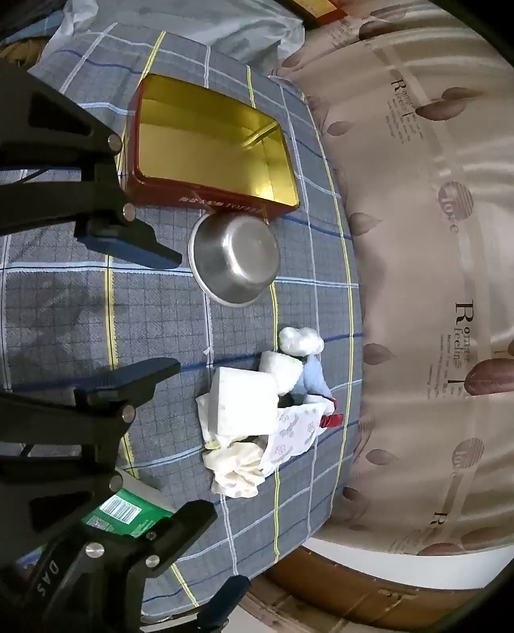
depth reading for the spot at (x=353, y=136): 427 mm.
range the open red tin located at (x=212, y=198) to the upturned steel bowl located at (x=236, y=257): 71 mm.
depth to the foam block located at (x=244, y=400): 234 mm.
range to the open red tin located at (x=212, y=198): 239 mm.
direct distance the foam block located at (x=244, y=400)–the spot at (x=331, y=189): 469 mm.
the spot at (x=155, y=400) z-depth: 220 mm.
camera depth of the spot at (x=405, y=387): 396 mm.
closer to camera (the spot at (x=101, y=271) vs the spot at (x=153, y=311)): The spot at (x=101, y=271).
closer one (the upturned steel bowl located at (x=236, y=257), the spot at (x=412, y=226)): The upturned steel bowl located at (x=236, y=257).
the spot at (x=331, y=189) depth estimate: 462 mm.
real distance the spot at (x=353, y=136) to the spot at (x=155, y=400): 661 mm.
